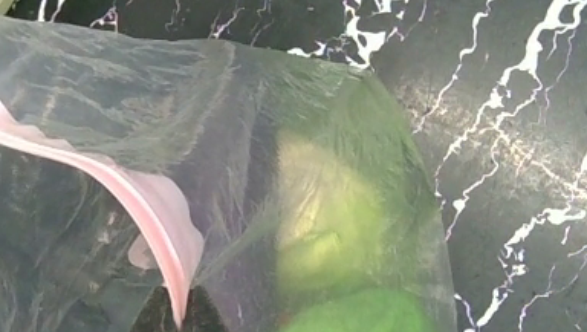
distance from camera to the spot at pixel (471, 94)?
45.0 cm
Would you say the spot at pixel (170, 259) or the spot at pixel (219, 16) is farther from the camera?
the spot at pixel (219, 16)
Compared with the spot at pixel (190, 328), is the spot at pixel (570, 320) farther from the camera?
yes
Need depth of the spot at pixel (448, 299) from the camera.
43.7 cm
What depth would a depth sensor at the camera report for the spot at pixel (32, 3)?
52.2 cm
